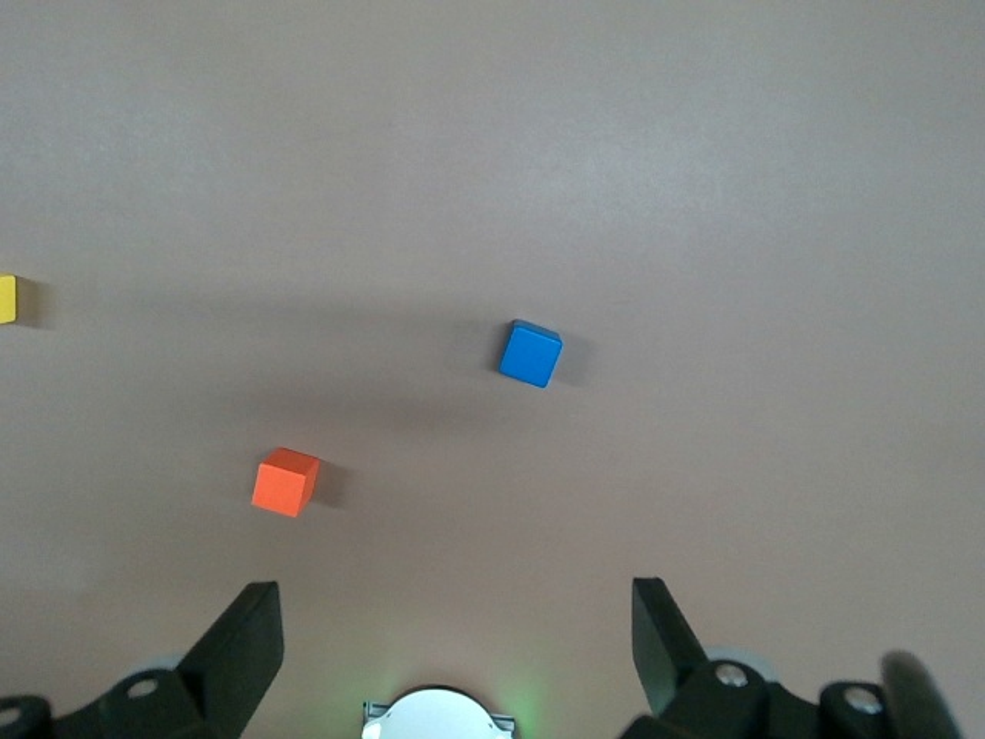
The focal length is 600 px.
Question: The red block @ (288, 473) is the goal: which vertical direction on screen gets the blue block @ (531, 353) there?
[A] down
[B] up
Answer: [A] down

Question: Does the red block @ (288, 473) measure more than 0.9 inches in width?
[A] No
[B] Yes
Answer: [B] Yes

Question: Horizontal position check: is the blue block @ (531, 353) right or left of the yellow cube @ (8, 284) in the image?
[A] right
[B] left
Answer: [A] right

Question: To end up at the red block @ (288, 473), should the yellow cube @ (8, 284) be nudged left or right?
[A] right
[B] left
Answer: [A] right

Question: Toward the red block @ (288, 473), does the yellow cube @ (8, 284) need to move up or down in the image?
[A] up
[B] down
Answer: [B] down

